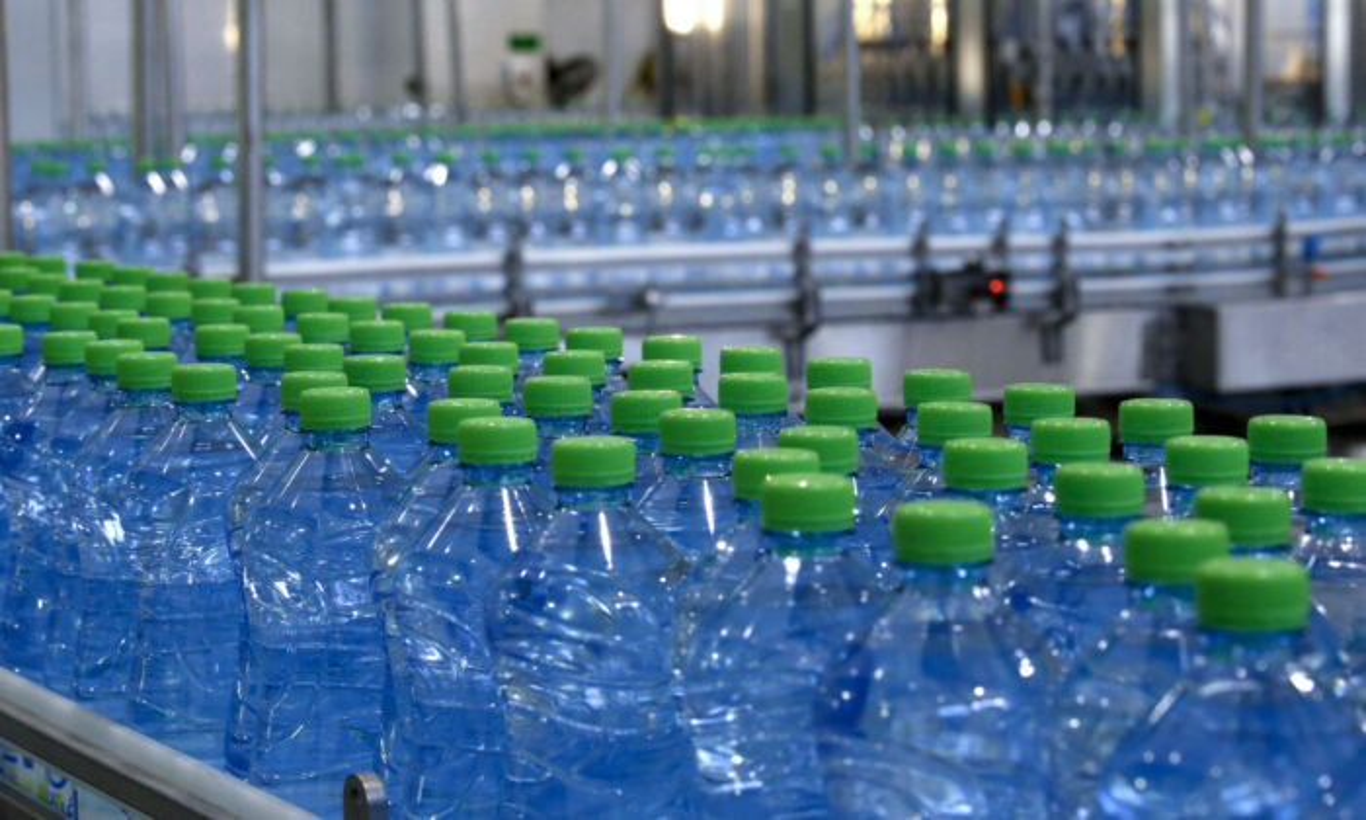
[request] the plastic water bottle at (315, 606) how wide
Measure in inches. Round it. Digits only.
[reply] 2
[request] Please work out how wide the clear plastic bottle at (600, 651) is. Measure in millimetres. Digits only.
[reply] 62
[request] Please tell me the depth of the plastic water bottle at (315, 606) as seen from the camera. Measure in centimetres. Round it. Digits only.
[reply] 124
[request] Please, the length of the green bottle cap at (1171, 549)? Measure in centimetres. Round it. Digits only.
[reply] 3
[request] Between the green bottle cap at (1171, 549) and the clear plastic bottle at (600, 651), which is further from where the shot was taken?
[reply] clear plastic bottle
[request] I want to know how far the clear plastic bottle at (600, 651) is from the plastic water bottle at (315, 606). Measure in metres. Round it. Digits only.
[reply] 0.24
